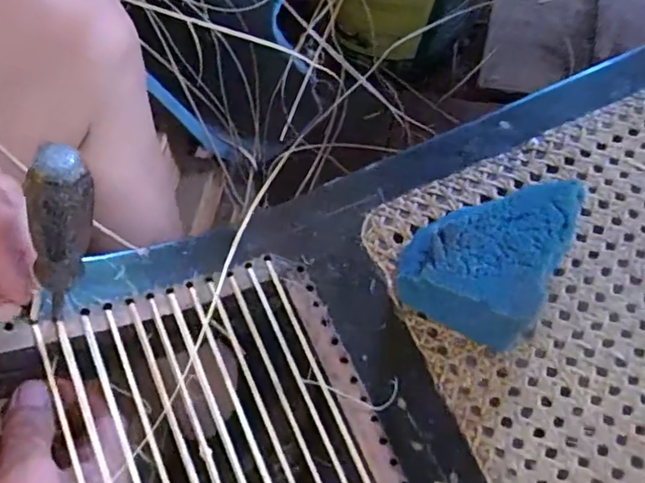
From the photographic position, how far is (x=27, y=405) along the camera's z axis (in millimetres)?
305

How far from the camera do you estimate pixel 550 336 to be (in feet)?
1.111

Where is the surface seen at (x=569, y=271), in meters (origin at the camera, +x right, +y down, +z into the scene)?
(0.154, 0.018, 0.352)

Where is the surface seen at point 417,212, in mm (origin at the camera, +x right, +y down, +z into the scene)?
(62, -19, 370)

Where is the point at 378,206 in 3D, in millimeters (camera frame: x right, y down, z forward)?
(37, -23, 369)

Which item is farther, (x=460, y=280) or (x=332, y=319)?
(x=332, y=319)

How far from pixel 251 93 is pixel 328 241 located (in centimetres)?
28.6

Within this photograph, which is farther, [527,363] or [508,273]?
[527,363]

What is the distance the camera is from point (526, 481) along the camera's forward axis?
1.024 feet

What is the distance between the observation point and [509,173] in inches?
14.78

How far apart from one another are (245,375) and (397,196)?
5.91 inches

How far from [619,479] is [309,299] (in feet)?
0.657

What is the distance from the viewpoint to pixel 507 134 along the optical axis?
0.385 metres

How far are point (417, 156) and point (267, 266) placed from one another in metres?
0.127

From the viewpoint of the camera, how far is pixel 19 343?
28.8cm

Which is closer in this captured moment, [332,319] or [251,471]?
[251,471]

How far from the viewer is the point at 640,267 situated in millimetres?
351

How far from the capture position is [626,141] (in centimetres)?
37.9

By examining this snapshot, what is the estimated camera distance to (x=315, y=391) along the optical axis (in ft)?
1.089

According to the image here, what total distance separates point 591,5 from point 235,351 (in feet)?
2.627

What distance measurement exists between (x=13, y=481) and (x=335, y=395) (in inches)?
6.55
